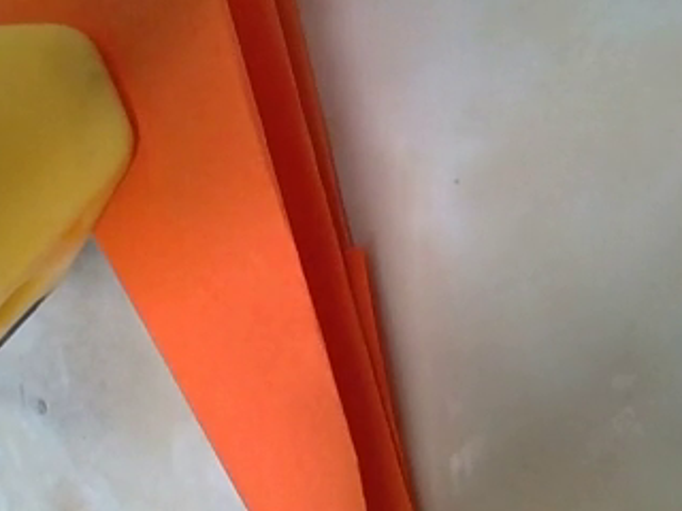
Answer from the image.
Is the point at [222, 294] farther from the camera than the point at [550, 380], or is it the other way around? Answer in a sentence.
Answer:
Between the point at [222, 294] and the point at [550, 380], the one lying at greater depth is the point at [222, 294].
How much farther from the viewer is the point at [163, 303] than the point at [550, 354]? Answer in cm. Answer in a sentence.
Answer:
The point at [163, 303] is more remote from the camera than the point at [550, 354] by 3.3 cm.
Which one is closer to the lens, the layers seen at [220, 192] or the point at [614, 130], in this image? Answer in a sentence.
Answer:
Weighing the layers seen at [220, 192] against the point at [614, 130] for camera distance, the nearer is the point at [614, 130].
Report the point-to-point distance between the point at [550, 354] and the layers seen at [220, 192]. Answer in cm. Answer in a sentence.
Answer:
The real-world distance between the point at [550, 354] and the layers seen at [220, 192] is approximately 3.9 cm.
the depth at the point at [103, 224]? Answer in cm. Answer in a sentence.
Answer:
In camera coordinates, the point at [103, 224] has a depth of 10.9 cm.
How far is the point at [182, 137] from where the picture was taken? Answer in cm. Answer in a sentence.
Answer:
The point at [182, 137] is at a depth of 9.2 cm.
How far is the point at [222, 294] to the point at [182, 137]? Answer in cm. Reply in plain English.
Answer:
Straight-line distance, the point at [222, 294] to the point at [182, 137]: 1.8 cm.
